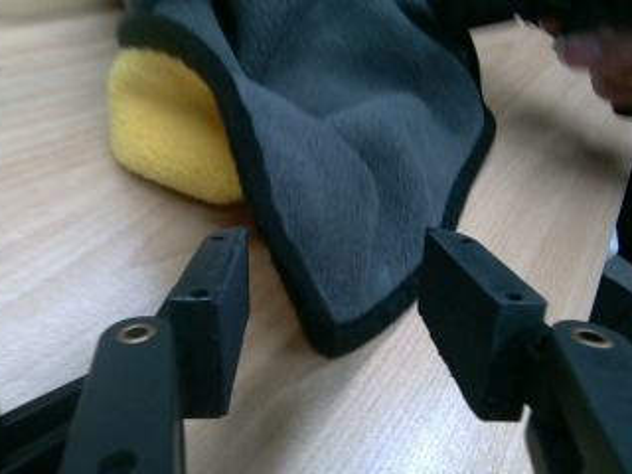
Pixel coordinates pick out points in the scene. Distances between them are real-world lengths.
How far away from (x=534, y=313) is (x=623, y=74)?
0.779 ft

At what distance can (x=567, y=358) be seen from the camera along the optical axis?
0.063 metres

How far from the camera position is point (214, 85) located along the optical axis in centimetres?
13.0

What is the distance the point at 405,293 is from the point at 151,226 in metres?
0.095

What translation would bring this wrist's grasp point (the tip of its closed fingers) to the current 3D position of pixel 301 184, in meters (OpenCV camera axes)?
(-0.009, -0.024, 0.021)

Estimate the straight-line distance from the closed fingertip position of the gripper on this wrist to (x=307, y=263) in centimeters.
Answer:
2.1

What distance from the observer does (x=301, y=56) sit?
19.5cm

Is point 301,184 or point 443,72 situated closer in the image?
point 301,184

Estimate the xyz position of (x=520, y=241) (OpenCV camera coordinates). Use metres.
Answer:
(0.101, 0.002, 0.218)

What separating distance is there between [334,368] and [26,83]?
0.165 m

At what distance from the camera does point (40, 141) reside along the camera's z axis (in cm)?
15.3

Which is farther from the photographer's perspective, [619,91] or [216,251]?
[619,91]

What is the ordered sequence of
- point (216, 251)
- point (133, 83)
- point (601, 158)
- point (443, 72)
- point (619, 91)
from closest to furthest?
1. point (216, 251)
2. point (133, 83)
3. point (443, 72)
4. point (619, 91)
5. point (601, 158)

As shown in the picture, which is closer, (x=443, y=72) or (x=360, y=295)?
(x=360, y=295)

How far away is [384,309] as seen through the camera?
0.153 metres

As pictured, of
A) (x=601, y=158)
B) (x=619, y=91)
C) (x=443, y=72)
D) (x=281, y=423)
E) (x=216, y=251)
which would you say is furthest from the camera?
(x=601, y=158)

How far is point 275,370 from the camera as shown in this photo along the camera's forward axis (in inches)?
5.24

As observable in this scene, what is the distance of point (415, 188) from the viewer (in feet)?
0.563

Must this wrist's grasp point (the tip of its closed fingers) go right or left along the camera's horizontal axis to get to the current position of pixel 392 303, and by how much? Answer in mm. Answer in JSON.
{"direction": "right", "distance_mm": 23}

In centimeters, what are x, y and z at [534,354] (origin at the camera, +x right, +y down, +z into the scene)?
(3.6, 1.9, 7.2)

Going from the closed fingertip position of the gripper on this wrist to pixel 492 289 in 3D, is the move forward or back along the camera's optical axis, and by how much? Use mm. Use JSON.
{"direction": "back", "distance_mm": 37}

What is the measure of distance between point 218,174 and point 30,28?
125 millimetres

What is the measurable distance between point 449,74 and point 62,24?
19.3 centimetres

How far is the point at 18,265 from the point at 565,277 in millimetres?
229

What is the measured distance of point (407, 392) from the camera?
145 mm

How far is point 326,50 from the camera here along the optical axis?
0.659 feet

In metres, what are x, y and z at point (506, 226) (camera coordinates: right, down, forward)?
(0.096, -0.005, 0.221)
